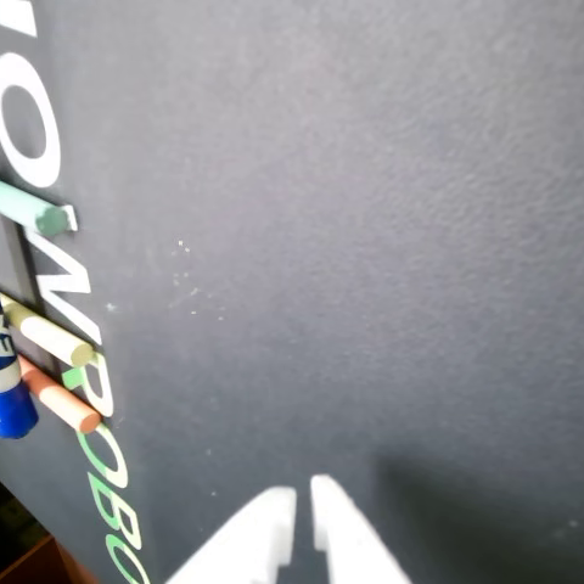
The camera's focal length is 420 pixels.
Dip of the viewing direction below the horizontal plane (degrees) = 49
